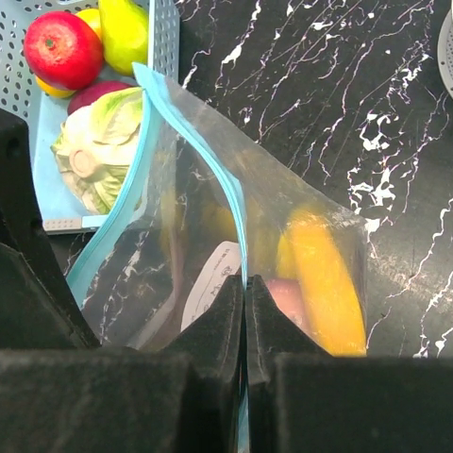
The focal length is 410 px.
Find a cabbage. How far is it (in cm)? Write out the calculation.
Location: (94, 146)
Endpoints: (74, 195), (118, 90)
Span in pixels = √((118 - 74)² + (195 - 90)²) = 114 px
Physical span ≈ 11.5 cm
Depth = focal length · physical span / span in pixels = 410 · 11.5 / 114 = 41.4 cm
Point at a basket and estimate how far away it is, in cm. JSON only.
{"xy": [8, 89], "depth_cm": 47.3}
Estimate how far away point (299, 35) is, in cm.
45.2
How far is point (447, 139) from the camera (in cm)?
39.1
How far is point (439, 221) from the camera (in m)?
0.378
